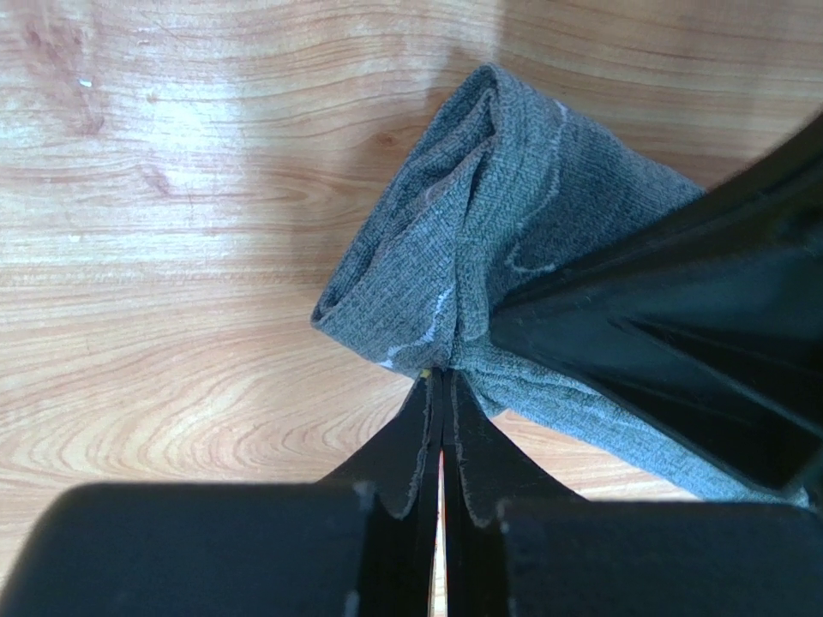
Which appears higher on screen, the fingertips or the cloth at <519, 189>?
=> The cloth at <519, 189>.
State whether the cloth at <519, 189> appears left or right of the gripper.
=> Right.
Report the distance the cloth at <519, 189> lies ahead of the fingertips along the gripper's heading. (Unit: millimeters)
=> About 29 mm.
